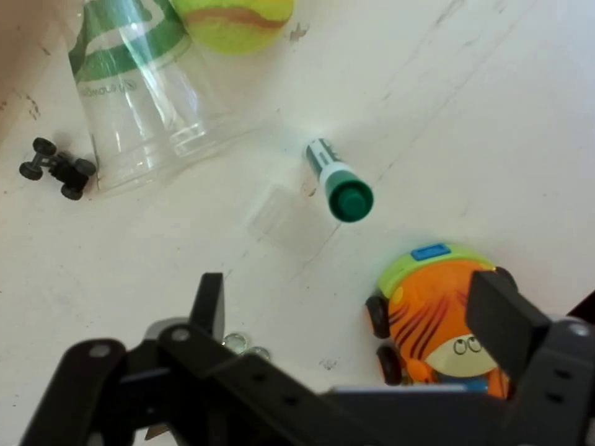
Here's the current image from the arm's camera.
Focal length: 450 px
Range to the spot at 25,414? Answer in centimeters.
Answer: about 34.5 cm
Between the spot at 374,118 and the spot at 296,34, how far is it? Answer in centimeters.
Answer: about 6.9 cm
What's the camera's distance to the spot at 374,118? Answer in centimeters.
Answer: about 28.9 cm
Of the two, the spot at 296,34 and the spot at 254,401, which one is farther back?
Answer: the spot at 296,34
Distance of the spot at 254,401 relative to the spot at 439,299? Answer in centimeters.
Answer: about 22.1 cm
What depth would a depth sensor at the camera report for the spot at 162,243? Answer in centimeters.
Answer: about 30.4 cm
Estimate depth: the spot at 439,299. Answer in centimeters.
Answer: about 28.4 cm
